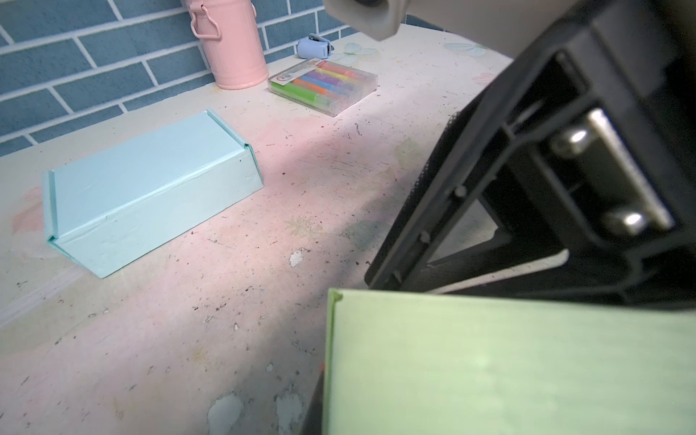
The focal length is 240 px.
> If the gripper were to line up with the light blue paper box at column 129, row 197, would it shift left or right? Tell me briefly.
Confirmed: left.
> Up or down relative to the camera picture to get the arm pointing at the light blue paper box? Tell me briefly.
Looks like up.
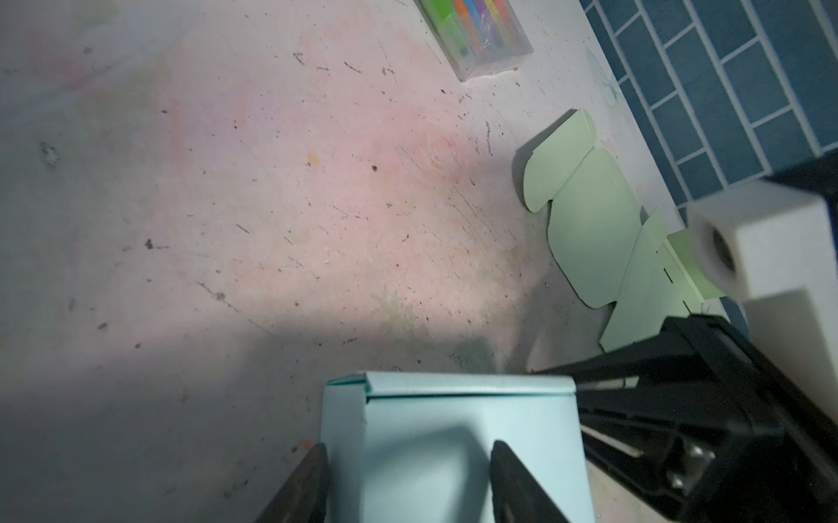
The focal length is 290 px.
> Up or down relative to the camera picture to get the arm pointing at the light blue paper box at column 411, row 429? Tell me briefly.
Looks like up.
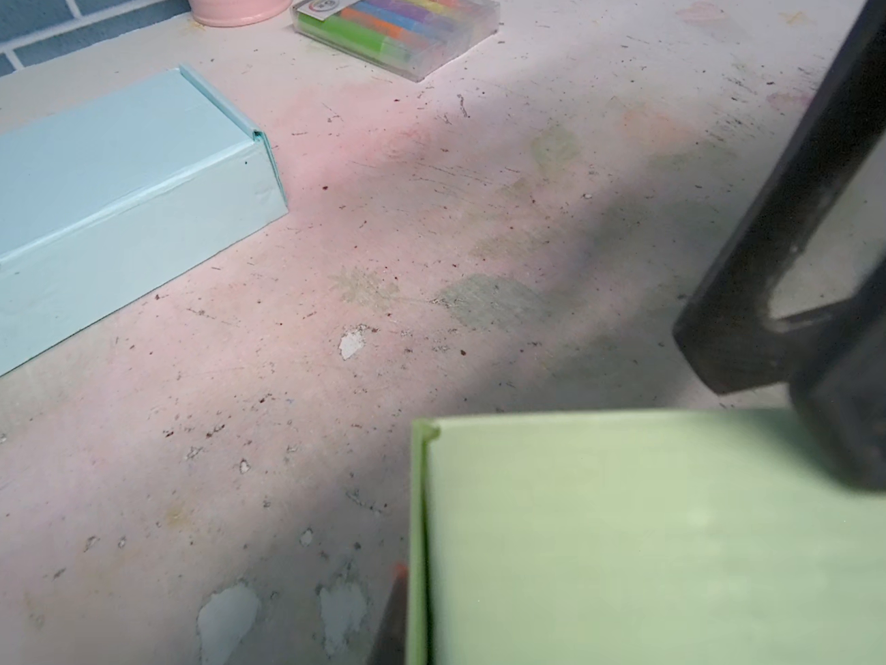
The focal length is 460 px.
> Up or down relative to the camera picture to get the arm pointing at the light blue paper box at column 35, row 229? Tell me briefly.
Looks like up.
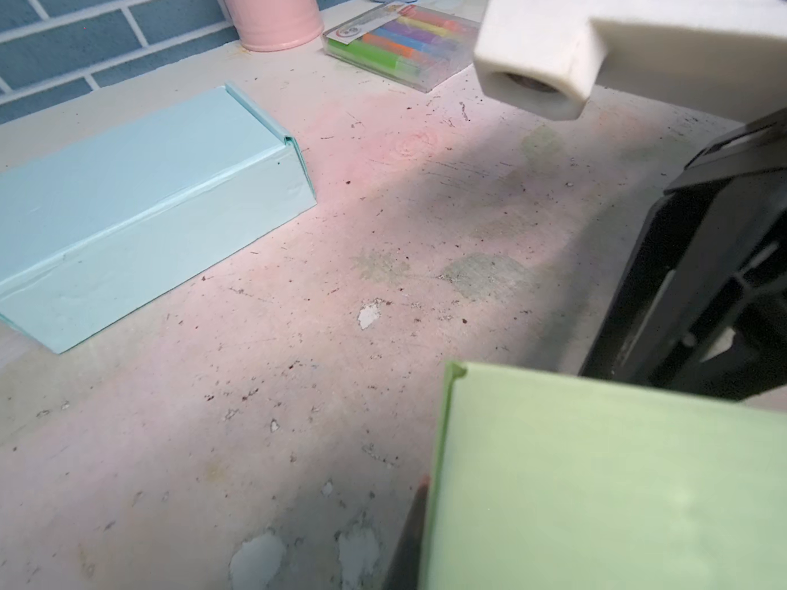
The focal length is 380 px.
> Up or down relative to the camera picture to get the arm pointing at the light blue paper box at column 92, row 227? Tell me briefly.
Looks like up.
